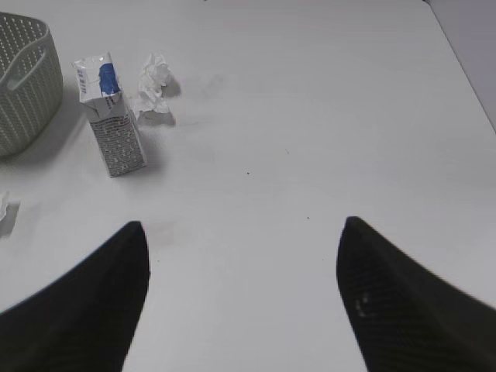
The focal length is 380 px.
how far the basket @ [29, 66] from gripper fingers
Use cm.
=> About 36.7 cm.
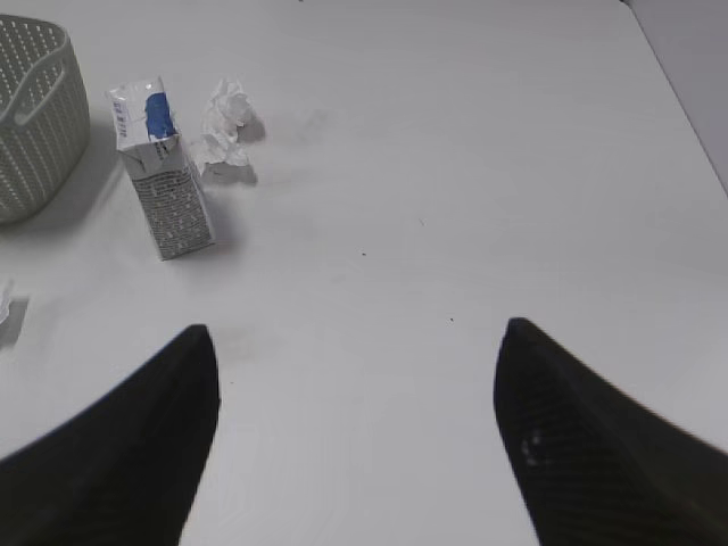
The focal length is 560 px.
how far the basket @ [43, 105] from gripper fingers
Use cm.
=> About 35.3 cm.
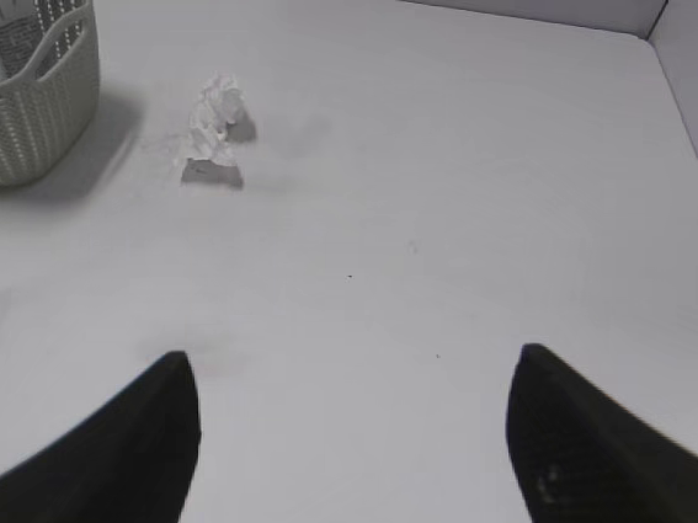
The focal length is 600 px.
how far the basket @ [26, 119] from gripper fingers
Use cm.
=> About 35.3 cm.
